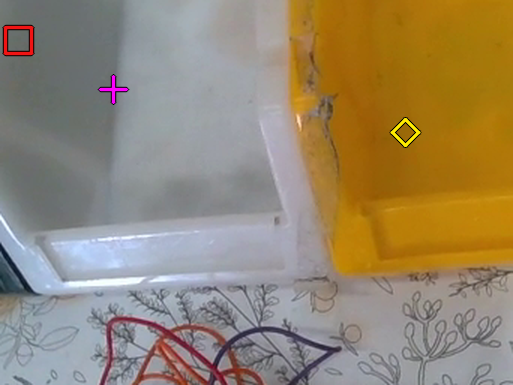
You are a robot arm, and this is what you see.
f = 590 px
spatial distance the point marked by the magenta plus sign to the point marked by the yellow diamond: 141 mm
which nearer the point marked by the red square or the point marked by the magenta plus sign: the point marked by the red square
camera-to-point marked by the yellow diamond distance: 226 mm
